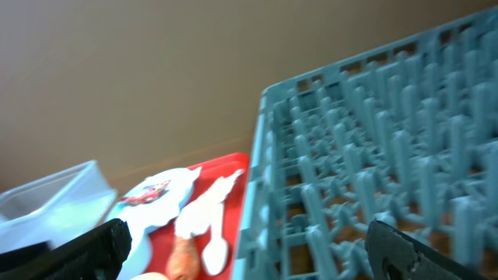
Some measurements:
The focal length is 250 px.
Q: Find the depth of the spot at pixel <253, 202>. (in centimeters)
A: 25.3 centimeters
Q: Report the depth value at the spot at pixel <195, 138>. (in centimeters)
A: 66.1 centimeters
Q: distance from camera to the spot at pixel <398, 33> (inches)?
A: 19.4 inches
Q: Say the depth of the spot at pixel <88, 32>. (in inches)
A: 22.0 inches
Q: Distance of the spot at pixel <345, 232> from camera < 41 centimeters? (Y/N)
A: Y
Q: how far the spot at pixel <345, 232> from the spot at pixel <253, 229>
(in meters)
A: 0.128 meters
